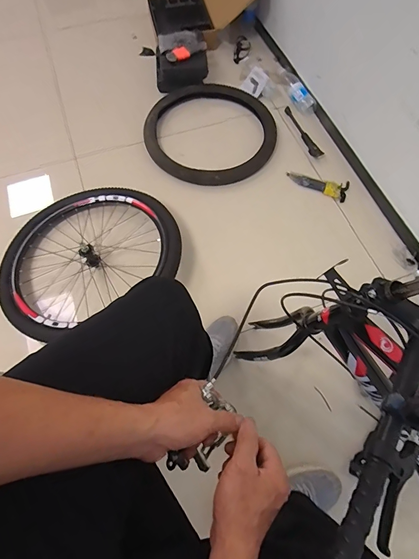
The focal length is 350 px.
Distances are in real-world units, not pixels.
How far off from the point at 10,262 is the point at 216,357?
0.660 meters

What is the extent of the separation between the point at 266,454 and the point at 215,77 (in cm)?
149.0

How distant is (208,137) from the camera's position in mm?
1246

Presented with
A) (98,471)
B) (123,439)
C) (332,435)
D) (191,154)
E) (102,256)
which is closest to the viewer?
(123,439)

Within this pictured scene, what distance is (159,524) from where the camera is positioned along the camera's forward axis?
423 mm

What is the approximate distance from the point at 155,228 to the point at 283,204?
0.456 meters

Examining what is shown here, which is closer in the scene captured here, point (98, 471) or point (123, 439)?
point (123, 439)

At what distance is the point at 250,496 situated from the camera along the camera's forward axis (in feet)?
1.251

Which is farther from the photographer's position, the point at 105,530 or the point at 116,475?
the point at 116,475

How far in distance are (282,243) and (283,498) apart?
2.955 feet

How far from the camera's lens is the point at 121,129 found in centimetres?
246.3

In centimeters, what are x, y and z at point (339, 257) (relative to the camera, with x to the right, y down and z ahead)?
(41.4, -7.1, 113.4)

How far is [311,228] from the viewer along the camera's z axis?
1188 mm

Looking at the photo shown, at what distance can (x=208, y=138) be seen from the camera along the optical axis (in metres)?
1.244

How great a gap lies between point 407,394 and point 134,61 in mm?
2097

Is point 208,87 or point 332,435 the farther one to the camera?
point 208,87

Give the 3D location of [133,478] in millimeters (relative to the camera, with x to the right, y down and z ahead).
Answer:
(-91, 238, 435)

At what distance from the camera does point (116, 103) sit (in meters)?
2.279

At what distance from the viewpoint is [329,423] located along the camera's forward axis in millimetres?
961

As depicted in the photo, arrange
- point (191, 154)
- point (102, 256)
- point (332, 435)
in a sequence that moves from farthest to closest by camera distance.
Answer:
1. point (191, 154)
2. point (102, 256)
3. point (332, 435)

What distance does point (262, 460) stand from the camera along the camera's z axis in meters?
0.432

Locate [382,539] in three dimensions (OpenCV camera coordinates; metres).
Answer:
(0.195, 0.292, 0.416)

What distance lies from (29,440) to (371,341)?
47.1 cm
